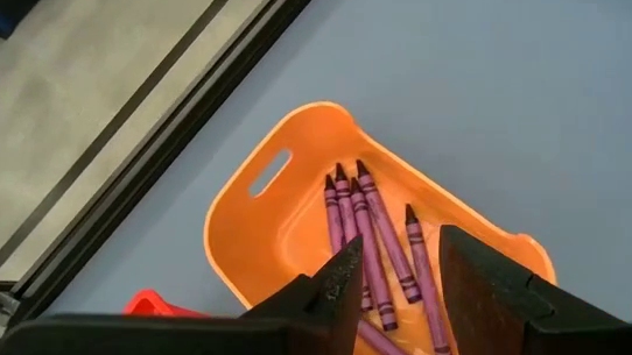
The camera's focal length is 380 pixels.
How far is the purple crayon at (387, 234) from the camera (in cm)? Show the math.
Real span ≈ 9.1 cm
Opposite edges: (357, 160), (415, 300)
Span in pixels = √((415 − 357)² + (300 − 160)²) = 152 px
Distance = focal length × real span / span in pixels = 380 × 9.1 / 152 = 22.8 cm
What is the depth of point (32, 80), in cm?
176.9
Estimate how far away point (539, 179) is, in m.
0.216
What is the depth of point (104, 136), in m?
1.525
